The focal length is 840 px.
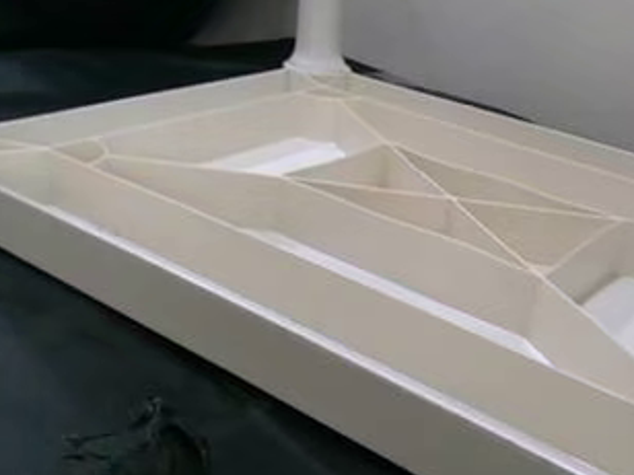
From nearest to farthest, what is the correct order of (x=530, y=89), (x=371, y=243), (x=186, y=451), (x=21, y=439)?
(x=186, y=451), (x=21, y=439), (x=371, y=243), (x=530, y=89)

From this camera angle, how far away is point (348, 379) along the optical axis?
296 millimetres

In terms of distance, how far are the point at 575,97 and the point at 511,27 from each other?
0.305ft

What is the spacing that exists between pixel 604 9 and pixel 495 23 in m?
0.11

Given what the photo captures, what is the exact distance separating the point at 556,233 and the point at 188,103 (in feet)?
0.97

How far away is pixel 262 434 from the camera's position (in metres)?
0.33

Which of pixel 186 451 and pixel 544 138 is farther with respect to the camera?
pixel 544 138

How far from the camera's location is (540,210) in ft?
1.52

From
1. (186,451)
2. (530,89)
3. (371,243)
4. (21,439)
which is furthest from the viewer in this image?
(530,89)

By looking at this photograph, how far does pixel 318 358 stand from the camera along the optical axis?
0.30m

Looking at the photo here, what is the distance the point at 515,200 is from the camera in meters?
0.50

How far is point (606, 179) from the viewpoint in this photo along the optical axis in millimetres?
542

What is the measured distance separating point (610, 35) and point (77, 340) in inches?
21.15

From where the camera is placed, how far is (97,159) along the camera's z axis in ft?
1.64

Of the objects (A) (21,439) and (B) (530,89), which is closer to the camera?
(A) (21,439)

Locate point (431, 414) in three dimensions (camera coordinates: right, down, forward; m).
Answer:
(0.038, 0.060, 0.272)

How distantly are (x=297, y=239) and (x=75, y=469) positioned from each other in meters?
0.39

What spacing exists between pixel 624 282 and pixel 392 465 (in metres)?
0.21

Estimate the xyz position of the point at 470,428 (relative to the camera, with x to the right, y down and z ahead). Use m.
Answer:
(0.050, 0.063, 0.261)

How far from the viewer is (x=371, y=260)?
43.8 centimetres

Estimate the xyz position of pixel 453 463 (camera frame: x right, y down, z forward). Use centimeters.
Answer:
(4.6, 7.7, 27.2)

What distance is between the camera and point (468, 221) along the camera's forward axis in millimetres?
449
